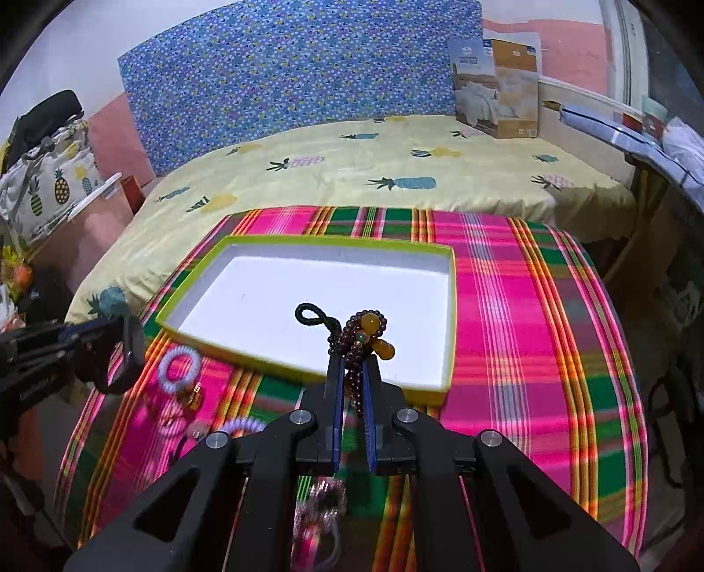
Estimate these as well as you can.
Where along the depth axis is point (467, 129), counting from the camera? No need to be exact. I'd say 107 centimetres.
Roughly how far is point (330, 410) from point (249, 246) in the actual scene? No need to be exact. About 29 centimetres.
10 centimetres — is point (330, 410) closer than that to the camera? Yes
